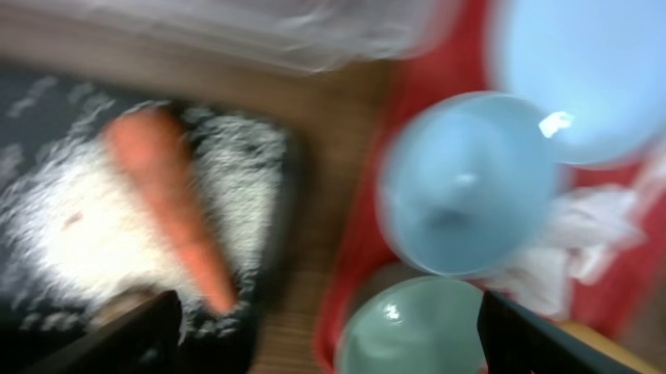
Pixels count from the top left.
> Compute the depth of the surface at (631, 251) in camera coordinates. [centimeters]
About 30.8 centimeters
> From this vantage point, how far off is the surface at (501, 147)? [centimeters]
About 23.4 centimeters
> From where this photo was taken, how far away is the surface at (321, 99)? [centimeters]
About 21.9 centimeters
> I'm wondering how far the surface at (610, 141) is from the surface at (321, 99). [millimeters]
About 230 millimeters
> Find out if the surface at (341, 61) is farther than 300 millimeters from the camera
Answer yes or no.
No
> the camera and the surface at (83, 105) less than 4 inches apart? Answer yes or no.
No
